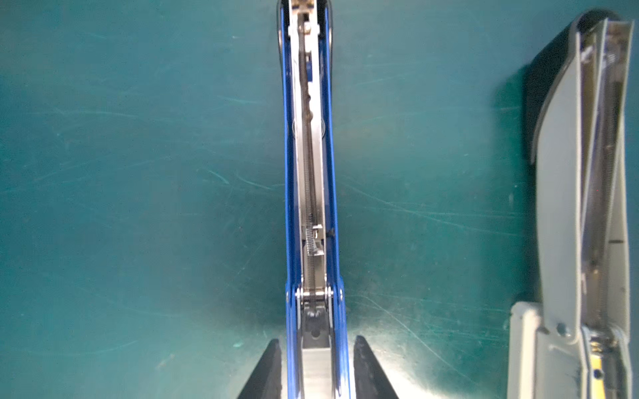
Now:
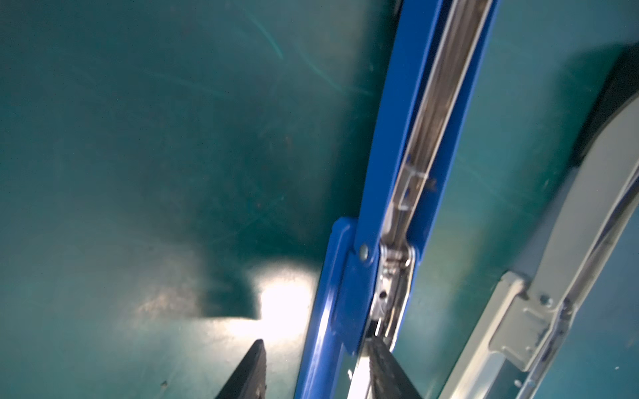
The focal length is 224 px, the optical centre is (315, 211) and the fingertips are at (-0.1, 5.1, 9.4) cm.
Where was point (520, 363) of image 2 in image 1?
out of view
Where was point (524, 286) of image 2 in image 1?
[540, 317]
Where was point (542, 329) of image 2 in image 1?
[576, 370]
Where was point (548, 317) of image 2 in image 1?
[575, 351]
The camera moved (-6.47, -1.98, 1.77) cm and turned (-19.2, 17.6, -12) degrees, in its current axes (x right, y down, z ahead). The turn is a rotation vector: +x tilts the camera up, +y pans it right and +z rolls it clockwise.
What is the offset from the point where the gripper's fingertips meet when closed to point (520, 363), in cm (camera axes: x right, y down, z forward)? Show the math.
Same point in image 1: out of view, so can't triangulate
Depth by eye: about 13.4 cm
Right of the camera: about 12.3 cm
Down from the camera: about 8.5 cm
From the fingertips = (right, down, depth) - fingertips = (12.3, 8.5, 13.4) - (-0.1, 5.1, 9.4) = (12.4, 3.4, 4.0) cm
Is that point where the fingertips would close? no
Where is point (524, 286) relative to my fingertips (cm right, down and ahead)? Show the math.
Same point in image 1: (540, 317)
Lens distortion: small
Corrected for the turn = (540, 317) rotated by (19.2, -17.6, 12) degrees = (406, 250)
Shift in x = 406 - 524 = -118 px
Pixels from centre = 406 - 315 = 91 px
Depth = (focal length * move right - pixels from centre * move ahead) / shift = (224 * (-6.47) - 91 * 1.77) / (-118) = (-1449.28 - 161.07) / (-118) = -1610.35 / (-118) = 13.6 cm
Right of the camera: about 12.8 cm
Down from the camera: about 4.2 cm
From the fingertips = (right, down, depth) - fingertips = (12.8, 4.2, 13.6) - (-0.1, 5.1, 9.4) = (12.9, -0.9, 4.2) cm
Is that point where the fingertips would close? no
